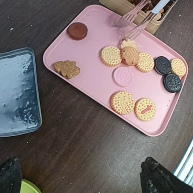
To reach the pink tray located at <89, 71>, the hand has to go right.
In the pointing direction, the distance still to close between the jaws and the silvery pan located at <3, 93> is 8.3 inches.
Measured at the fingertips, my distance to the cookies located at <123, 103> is 8.7 inches.
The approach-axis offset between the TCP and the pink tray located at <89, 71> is 9.7 inches.
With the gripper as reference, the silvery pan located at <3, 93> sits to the left.
